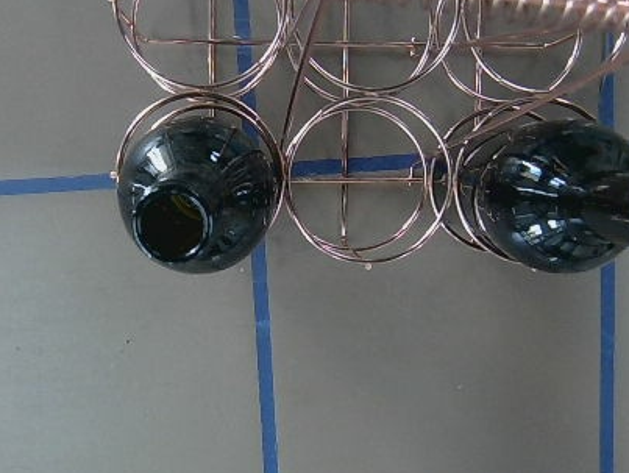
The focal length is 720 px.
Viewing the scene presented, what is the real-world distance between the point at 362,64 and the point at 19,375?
31.2 cm

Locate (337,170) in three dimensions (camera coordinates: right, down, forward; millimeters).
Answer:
(15, -44, 483)

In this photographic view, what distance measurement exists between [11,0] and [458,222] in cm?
31.8

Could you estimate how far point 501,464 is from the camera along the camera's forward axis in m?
0.510

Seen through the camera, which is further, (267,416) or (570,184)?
(267,416)

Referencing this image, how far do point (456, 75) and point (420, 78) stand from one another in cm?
2.6

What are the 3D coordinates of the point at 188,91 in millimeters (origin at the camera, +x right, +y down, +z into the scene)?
(-82, -94, 468)

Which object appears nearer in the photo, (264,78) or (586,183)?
(586,183)

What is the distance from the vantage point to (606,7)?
164 mm

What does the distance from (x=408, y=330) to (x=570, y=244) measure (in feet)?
0.648

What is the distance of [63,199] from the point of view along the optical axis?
0.474 metres

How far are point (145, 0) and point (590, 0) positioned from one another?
0.363m

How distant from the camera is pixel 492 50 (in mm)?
484

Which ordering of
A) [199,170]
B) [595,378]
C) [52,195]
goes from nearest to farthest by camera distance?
[199,170], [52,195], [595,378]

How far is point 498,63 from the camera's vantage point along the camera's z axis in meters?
0.484

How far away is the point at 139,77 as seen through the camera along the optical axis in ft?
1.545

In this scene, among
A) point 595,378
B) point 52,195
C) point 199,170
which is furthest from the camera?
point 595,378

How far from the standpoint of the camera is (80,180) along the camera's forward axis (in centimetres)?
47.4

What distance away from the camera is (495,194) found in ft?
1.129

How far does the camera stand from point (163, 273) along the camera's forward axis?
483 millimetres

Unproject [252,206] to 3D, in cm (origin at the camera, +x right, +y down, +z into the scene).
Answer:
(-2.8, -1.3, 31.7)

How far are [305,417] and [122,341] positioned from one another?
0.448 ft

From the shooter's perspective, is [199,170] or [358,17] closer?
[199,170]
